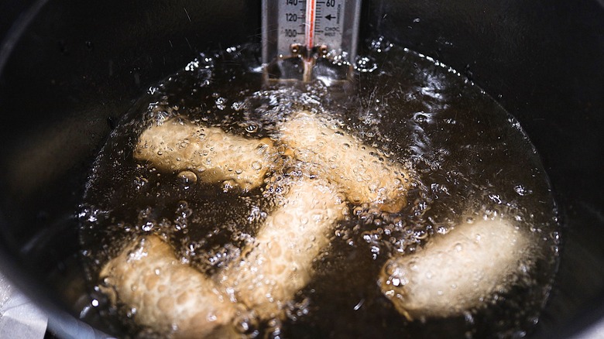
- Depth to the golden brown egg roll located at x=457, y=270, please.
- Looks like 51.2 cm.
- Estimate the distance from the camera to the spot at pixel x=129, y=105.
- The depth is 59.9 cm.
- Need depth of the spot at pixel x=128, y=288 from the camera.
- Depth: 49.9 cm.
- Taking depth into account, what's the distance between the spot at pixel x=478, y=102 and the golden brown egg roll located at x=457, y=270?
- Just about 16.0 cm.
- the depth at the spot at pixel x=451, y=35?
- Depth: 62.8 cm.
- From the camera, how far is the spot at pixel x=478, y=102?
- It's roughly 62.1 cm from the lens.
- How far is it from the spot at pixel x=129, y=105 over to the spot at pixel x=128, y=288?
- approx 15.4 cm
